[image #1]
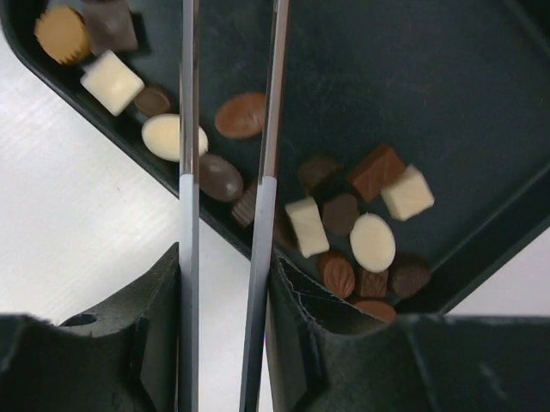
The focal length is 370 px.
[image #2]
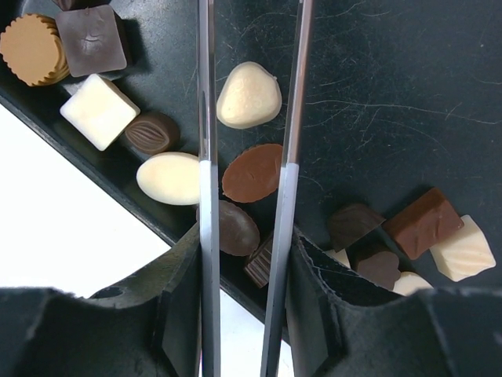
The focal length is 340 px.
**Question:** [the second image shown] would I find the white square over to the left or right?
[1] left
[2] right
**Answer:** [1] left

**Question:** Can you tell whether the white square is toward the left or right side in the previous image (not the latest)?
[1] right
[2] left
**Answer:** [2] left

